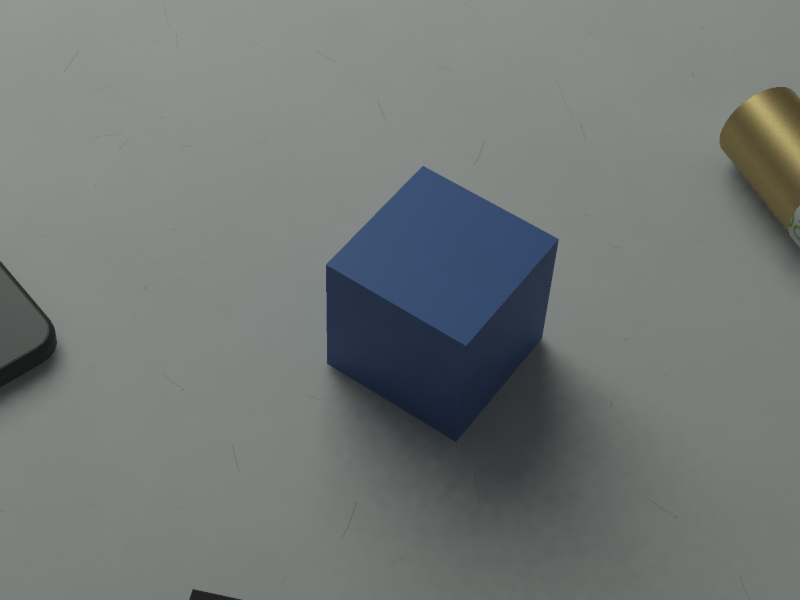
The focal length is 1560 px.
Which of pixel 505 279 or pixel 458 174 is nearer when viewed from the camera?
pixel 505 279

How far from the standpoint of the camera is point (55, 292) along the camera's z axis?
0.534m

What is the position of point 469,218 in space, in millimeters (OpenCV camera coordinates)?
(22, -26, 491)

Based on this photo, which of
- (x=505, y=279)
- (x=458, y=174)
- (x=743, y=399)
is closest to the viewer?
(x=505, y=279)

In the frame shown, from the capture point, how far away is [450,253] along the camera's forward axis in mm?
482

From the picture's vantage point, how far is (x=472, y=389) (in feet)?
1.601

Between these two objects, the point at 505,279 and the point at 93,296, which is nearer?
the point at 505,279

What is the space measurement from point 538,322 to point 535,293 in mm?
22

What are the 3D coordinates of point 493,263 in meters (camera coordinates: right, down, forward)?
(0.029, -0.011, 0.480)

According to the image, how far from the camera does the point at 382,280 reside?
1.558 feet

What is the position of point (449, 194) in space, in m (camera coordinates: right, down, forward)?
(0.016, -0.034, 0.498)

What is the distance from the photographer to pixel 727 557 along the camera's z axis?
18.82 inches

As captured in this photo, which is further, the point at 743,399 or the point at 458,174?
the point at 458,174

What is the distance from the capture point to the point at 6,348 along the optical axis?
50.9 cm

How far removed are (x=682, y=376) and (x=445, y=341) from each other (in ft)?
0.322

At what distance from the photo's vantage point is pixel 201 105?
592 millimetres

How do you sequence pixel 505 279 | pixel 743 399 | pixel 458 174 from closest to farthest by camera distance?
pixel 505 279
pixel 743 399
pixel 458 174

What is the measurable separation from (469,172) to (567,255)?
0.052m

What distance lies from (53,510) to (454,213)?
15.5cm

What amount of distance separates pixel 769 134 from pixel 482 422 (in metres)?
0.149

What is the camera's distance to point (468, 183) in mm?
571

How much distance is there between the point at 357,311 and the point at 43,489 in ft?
0.369

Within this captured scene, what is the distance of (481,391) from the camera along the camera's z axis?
0.498 metres
